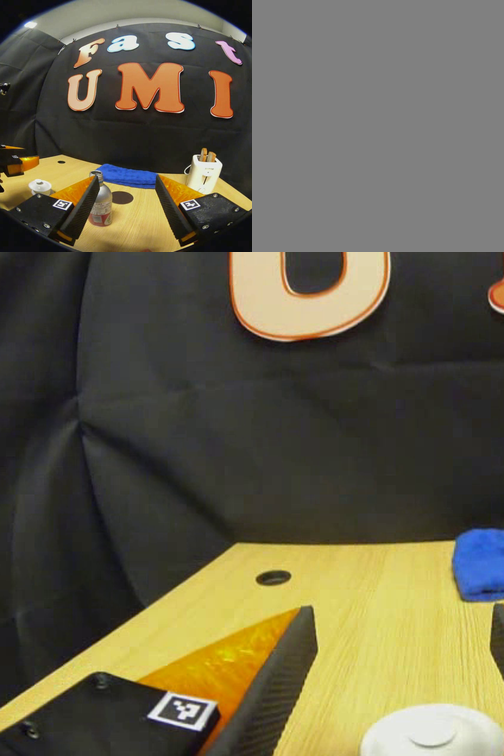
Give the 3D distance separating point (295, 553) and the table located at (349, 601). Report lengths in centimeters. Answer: Straight line: 21.0 centimeters.
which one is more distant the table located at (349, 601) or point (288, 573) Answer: point (288, 573)
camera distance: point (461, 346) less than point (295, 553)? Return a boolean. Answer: True
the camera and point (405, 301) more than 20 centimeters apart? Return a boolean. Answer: True
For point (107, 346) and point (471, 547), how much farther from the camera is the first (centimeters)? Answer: The gap is 15.9 centimeters.
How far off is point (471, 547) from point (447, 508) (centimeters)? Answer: I get 8.7 centimeters.
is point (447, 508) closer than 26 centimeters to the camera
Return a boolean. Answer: False
